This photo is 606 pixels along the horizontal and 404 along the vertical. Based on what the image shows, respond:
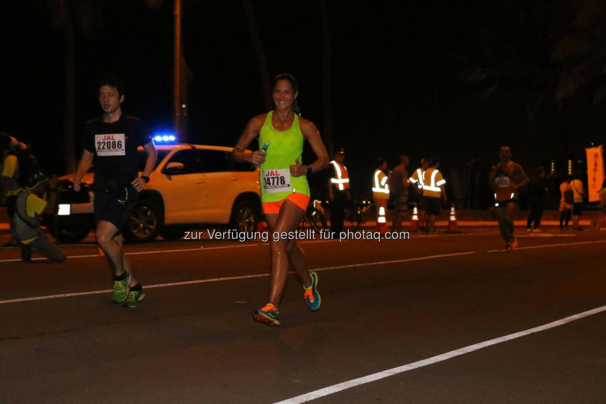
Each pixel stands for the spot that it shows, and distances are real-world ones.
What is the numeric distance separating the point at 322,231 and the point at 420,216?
311 inches

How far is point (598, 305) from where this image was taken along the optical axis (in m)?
9.41

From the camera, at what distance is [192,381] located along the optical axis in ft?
19.0

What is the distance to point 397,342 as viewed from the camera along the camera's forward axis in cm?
724

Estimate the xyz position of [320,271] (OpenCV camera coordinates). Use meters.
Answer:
(0.24, 0.95, 12.20)

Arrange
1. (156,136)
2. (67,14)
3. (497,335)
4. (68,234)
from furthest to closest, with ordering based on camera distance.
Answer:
(67,14)
(156,136)
(68,234)
(497,335)

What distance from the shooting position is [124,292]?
8.59 meters

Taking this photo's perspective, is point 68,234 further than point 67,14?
No

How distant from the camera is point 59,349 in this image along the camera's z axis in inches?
265

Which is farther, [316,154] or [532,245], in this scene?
[532,245]

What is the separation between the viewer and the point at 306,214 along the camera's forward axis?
20.6m

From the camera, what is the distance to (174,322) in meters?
7.98

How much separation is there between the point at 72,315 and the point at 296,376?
119 inches

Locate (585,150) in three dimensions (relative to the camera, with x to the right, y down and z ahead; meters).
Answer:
(10.32, -1.87, 32.41)

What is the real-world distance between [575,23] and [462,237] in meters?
17.8

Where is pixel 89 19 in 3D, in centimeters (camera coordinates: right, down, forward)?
(-717, -611, 2977)

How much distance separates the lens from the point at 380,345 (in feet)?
23.3

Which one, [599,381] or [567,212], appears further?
[567,212]

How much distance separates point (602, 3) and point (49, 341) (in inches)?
1235

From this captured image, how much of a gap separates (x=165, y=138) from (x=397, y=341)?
13.6 m

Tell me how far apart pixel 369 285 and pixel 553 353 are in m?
3.99

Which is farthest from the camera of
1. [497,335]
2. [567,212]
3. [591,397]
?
[567,212]

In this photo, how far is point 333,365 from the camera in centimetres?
634
